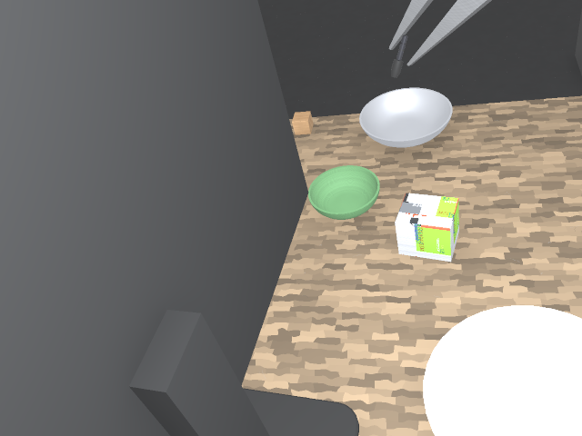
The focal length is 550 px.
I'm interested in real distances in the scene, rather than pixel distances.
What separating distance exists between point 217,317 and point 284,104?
23.4cm

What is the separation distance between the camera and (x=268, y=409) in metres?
0.59

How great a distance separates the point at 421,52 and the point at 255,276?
13.66 inches

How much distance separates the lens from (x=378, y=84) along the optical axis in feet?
7.46

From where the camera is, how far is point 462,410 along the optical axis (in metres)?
0.54

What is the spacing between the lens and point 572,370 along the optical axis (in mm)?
552

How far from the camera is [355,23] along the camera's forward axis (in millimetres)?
2717

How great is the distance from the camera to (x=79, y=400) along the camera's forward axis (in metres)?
0.28

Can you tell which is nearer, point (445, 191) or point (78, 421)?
point (78, 421)

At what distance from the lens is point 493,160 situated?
801 millimetres

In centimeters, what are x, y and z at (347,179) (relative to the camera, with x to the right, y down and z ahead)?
(8.5, -5.8, 81.9)

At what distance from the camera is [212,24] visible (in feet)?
1.33

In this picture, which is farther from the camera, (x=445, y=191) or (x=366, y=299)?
(x=445, y=191)

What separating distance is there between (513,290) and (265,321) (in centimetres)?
29.6

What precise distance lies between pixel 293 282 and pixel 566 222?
35.5cm

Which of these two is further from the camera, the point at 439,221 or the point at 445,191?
the point at 445,191

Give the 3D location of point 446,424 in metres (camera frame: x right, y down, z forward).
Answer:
(0.151, 0.200, 0.531)

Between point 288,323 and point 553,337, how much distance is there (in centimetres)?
29.4

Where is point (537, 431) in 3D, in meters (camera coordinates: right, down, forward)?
(0.233, 0.201, 0.518)

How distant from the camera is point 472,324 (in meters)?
0.60

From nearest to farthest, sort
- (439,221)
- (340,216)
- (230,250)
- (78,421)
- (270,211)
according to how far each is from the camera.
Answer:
(78,421) < (230,250) < (270,211) < (439,221) < (340,216)

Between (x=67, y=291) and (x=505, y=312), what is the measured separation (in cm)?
48.0

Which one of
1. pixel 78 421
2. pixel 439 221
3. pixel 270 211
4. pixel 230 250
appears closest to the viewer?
pixel 78 421
